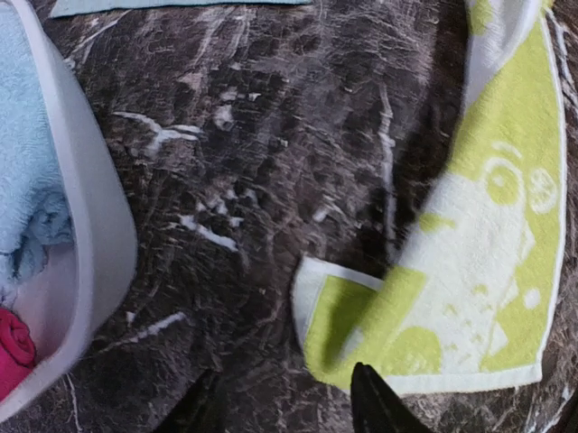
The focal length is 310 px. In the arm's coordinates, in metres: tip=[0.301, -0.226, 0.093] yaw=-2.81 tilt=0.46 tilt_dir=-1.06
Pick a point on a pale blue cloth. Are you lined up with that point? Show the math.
Pale blue cloth: at (27, 180)
Spot straight below the gripper: (298, 323)
Error right in the image ≈ -0.109 m
Error up in the image ≈ 0.071 m
Image right, in the arm's axes = (cos(yaw), sin(yaw)) = (cos(-2.81), sin(-2.81)) = (-0.946, -0.326)
Image up, in the arm's axes = (-sin(yaw), cos(yaw)) = (0.326, -0.946)
Move = error right * image right + error up * image up = -0.109 * (-0.946, -0.326) + 0.071 * (0.326, -0.946) = (0.126, -0.032) m
New position = tip + move = (0.301, -0.226) + (0.126, -0.032) = (0.427, -0.258) m
Distance to move = sqrt(0.126^2 + (-0.032)^2) = 0.130 m
Lined up (within 0.02 m)? 0.130 >= 0.02, so no
